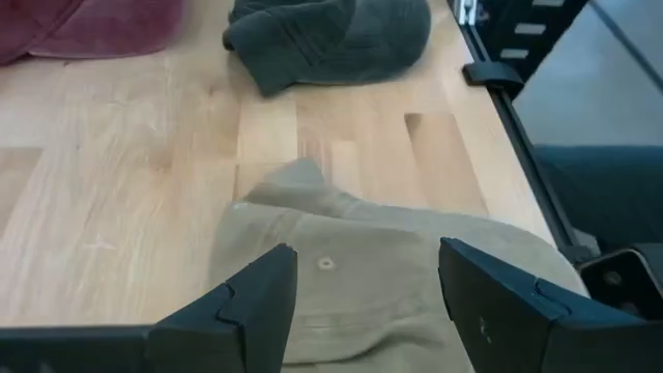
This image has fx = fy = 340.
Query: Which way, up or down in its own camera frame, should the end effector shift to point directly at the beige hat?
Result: Down, as the camera sees it.
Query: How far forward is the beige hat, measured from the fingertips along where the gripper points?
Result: 0.031 meters forward.
